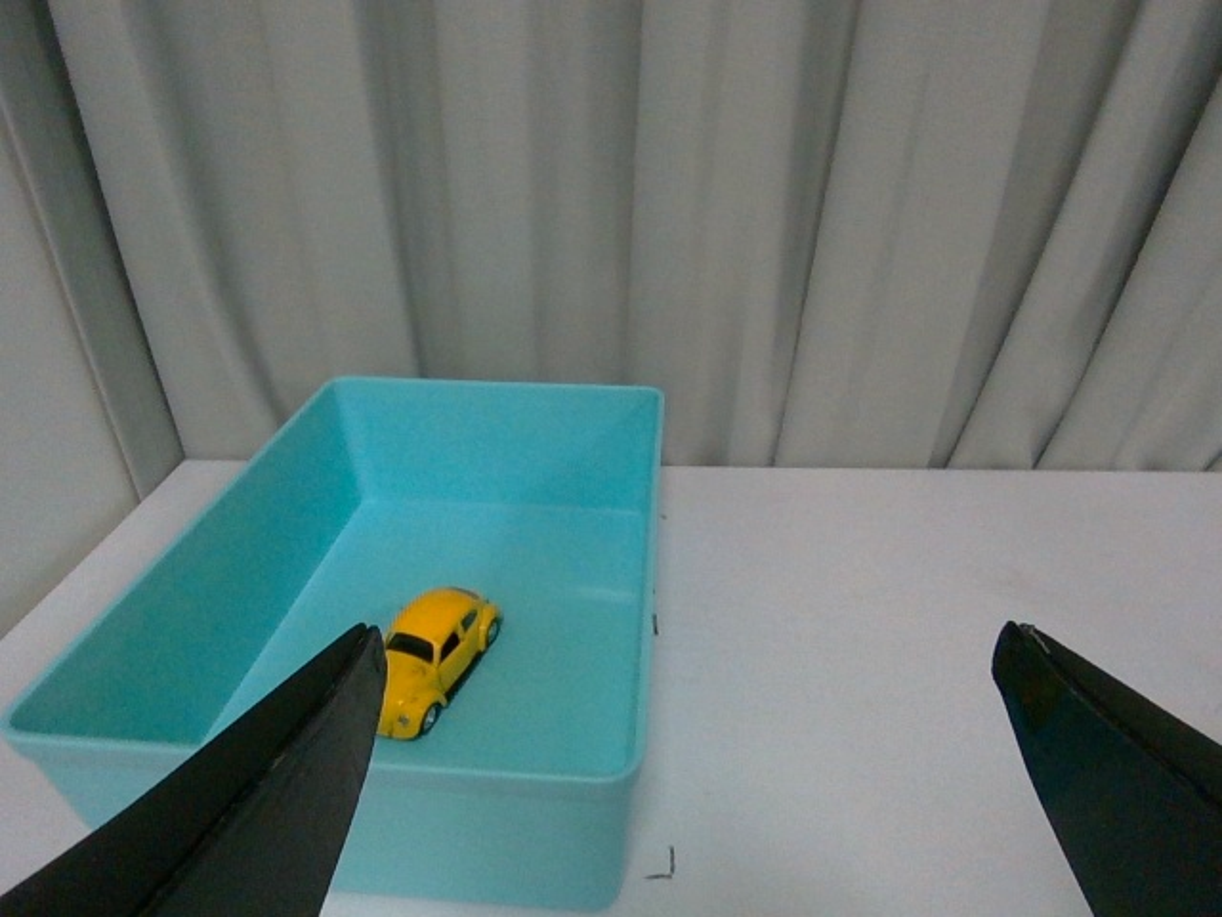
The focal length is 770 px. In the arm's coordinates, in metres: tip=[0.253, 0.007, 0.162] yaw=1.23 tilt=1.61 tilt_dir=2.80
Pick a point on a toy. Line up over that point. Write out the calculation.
Toy: at (438, 656)
Where the gripper would land: below the picture
Offset right in the picture ≈ -0.091 m
Offset up in the picture ≈ 0.216 m
Picture right, in the arm's axes = (cos(yaw), sin(yaw)) = (cos(1.23), sin(1.23)) = (0.334, 0.942)
Picture up, in the arm's axes = (-sin(yaw), cos(yaw)) = (-0.942, 0.334)
Move = offset right · picture right + offset up · picture up = -0.091 · (0.334, 0.942) + 0.216 · (-0.942, 0.334) = (-0.234, -0.014) m
Target = tip + move = (0.253, 0.007) + (-0.234, -0.014) = (0.019, -0.007) m
Length of the move = √((-0.234)² + (-0.014)²) = 0.234 m
Lined up before moving (within 0.02 m)? 0.234 ≥ 0.02, so no
